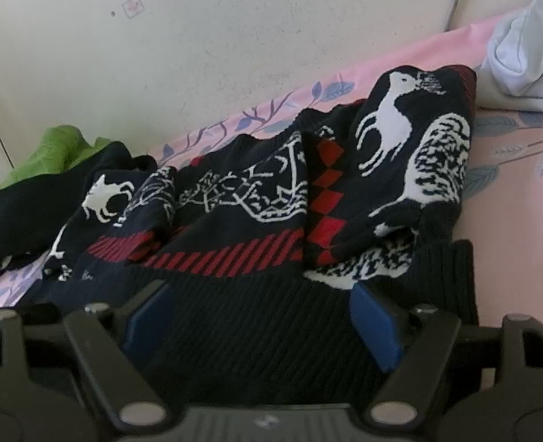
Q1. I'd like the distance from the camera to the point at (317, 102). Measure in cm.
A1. 40.3 cm

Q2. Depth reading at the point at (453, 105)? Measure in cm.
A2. 19.5 cm

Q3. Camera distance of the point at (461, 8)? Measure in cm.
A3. 31.5 cm

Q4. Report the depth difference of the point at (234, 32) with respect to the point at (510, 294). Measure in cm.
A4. 28.8 cm

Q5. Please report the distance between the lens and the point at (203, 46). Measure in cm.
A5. 44.1 cm

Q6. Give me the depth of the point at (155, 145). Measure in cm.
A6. 57.5 cm

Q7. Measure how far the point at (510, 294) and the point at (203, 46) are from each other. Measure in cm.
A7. 41.2 cm

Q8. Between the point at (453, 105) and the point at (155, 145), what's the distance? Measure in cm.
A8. 46.0 cm

